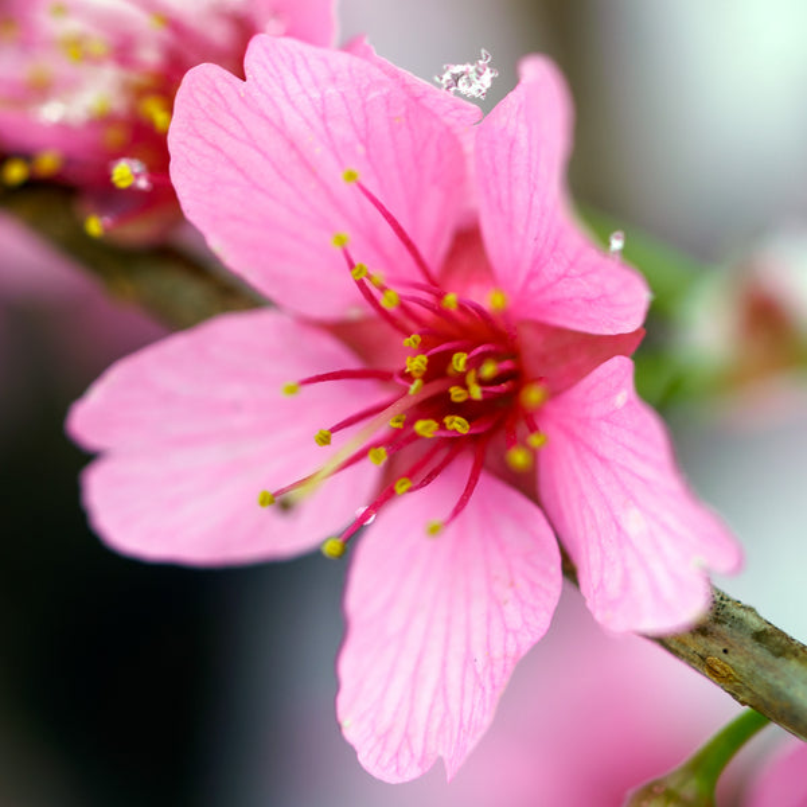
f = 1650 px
Question: Looking at the pink flowering cherry at x=402, y=386, how wide is it? Answer in cm. Reply in plain English.
Answer: Roughly 2.9 cm.

